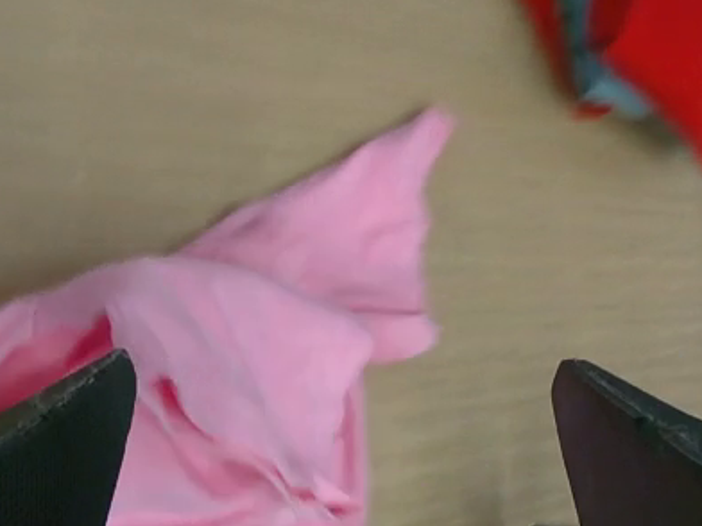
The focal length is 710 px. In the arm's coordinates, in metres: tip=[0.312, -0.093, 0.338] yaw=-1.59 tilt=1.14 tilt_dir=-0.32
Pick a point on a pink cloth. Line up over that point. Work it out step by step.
Pink cloth: pixel (214, 500)
Going straight down, the gripper lands at: (61, 388)
Error right in the image ~ 0.090 m
Error up in the image ~ -0.068 m
Image right, in the arm's axes = (cos(yaw), sin(yaw)) = (cos(-1.59), sin(-1.59)) = (-0.019, -1.000)
Image up, in the arm's axes = (-sin(yaw), cos(yaw)) = (1.000, -0.019)
Move = error right * image right + error up * image up = 0.090 * (-0.019, -1.000) + (-0.068) * (1.000, -0.019) = (-0.070, -0.089) m
Goal = tip + move = (0.312, -0.093) + (-0.070, -0.089) = (0.242, -0.182) m
Distance to move = sqrt((-0.070)**2 + (-0.089)**2) = 0.113 m
Lined up before moving (within 0.02 m)? 0.113 >= 0.02, so no
